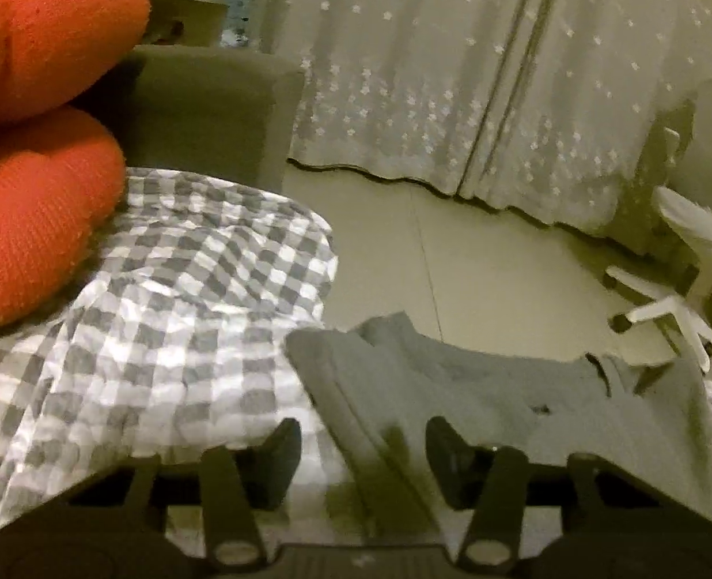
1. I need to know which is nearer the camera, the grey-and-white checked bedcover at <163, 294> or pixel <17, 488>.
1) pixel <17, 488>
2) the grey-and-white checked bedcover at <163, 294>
1
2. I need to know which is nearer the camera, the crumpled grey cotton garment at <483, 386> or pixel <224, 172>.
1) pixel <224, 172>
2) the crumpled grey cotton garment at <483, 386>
2
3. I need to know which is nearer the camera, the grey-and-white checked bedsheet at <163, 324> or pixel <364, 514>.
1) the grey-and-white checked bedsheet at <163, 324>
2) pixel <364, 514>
2
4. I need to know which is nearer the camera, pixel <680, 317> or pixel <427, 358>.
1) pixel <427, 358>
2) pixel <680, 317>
1
